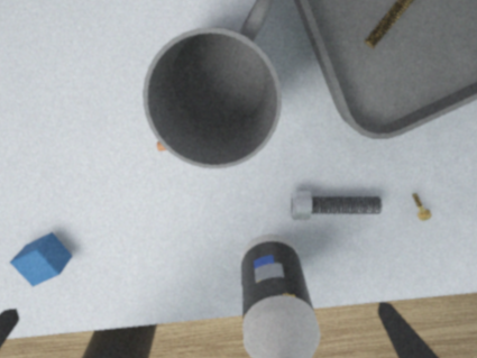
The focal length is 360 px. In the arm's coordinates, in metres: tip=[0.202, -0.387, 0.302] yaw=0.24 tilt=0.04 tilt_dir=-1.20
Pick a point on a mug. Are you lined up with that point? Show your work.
Mug: at (214, 92)
Going straight down, the gripper lands at: (223, 106)
Offset right in the picture ~ -0.007 m
Offset up in the picture ~ 0.012 m
Picture right, in the arm's axes = (cos(yaw), sin(yaw)) = (cos(0.24), sin(0.24)) = (0.971, 0.238)
Picture up, in the arm's axes = (-sin(yaw), cos(yaw)) = (-0.238, 0.971)
Move = offset right * picture right + offset up * picture up = -0.007 * (0.971, 0.238) + 0.012 * (-0.238, 0.971) = (-0.010, 0.010) m
New position = tip + move = (0.202, -0.387) + (-0.010, 0.010) = (0.192, -0.377) m
Distance to move = sqrt((-0.010)**2 + 0.010**2) = 0.014 m
Lined up (within 0.02 m)? 0.014 < 0.02, so yes
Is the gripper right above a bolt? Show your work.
Bolt: at (331, 204)
Going straight down, the gripper lands at: (223, 106)
Offset right in the picture ~ 0.111 m
Offset up in the picture ~ -0.099 m
Picture right, in the arm's axes = (cos(yaw), sin(yaw)) = (cos(0.24), sin(0.24)) = (0.971, 0.238)
Picture up, in the arm's axes = (-sin(yaw), cos(yaw)) = (-0.238, 0.971)
Move = offset right * picture right + offset up * picture up = 0.111 * (0.971, 0.238) + (-0.099) * (-0.238, 0.971) = (0.131, -0.070) m
New position = tip + move = (0.202, -0.387) + (0.131, -0.070) = (0.333, -0.457) m
Distance to move = sqrt(0.131**2 + (-0.070)**2) = 0.149 m
Lined up (within 0.02 m)? 0.149 >= 0.02, so no
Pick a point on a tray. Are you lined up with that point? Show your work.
Tray: at (443, 30)
Going straight down, the gripper lands at: (223, 106)
Offset right in the picture ~ 0.199 m
Offset up in the picture ~ 0.066 m
Picture right, in the arm's axes = (cos(yaw), sin(yaw)) = (cos(0.24), sin(0.24)) = (0.971, 0.238)
Picture up, in the arm's axes = (-sin(yaw), cos(yaw)) = (-0.238, 0.971)
Move = offset right * picture right + offset up * picture up = 0.199 * (0.971, 0.238) + 0.066 * (-0.238, 0.971) = (0.178, 0.111) m
New position = tip + move = (0.202, -0.387) + (0.178, 0.111) = (0.380, -0.276) m
Distance to move = sqrt(0.178**2 + 0.111**2) = 0.210 m
Lined up (within 0.02 m)? 0.210 >= 0.02, so no
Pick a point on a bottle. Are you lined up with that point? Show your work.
Bottle: at (278, 317)
Going straight down, the gripper lands at: (223, 106)
Offset right in the picture ~ 0.045 m
Offset up in the picture ~ -0.149 m
Picture right, in the arm's axes = (cos(yaw), sin(yaw)) = (cos(0.24), sin(0.24)) = (0.971, 0.238)
Picture up, in the arm's axes = (-sin(yaw), cos(yaw)) = (-0.238, 0.971)
Move = offset right * picture right + offset up * picture up = 0.045 * (0.971, 0.238) + (-0.149) * (-0.238, 0.971) = (0.079, -0.134) m
New position = tip + move = (0.202, -0.387) + (0.079, -0.134) = (0.281, -0.521) m
Distance to move = sqrt(0.079**2 + (-0.134)**2) = 0.156 m
Lined up (within 0.02 m)? 0.156 >= 0.02, so no
